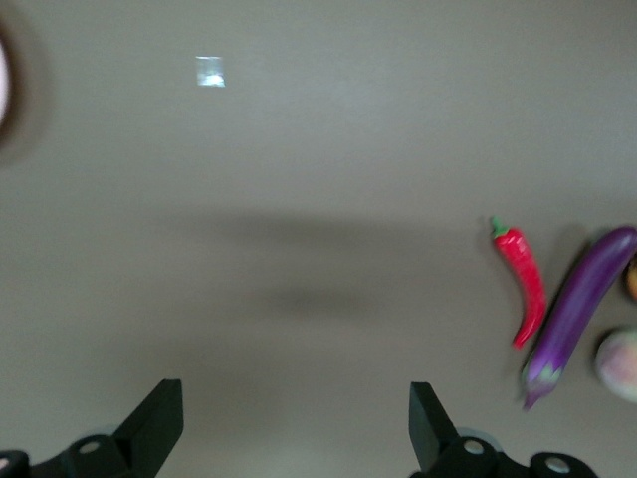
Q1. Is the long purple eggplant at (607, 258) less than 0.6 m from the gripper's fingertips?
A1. yes

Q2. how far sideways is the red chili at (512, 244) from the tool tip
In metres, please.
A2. Approximately 0.227 m right.

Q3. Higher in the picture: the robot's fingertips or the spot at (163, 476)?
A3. The robot's fingertips are higher in the picture.

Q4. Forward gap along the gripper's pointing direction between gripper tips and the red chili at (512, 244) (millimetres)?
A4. About 278 mm.

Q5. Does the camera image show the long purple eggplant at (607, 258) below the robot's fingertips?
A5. No.

